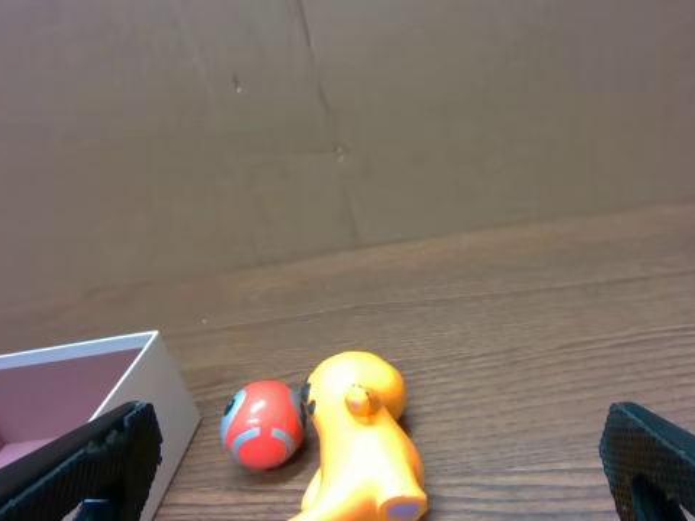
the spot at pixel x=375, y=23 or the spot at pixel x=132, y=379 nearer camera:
The spot at pixel x=132, y=379
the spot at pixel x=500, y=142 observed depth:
561 millimeters
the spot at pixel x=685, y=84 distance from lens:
502 millimeters
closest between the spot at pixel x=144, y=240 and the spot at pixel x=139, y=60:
The spot at pixel x=139, y=60
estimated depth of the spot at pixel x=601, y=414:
306 millimeters
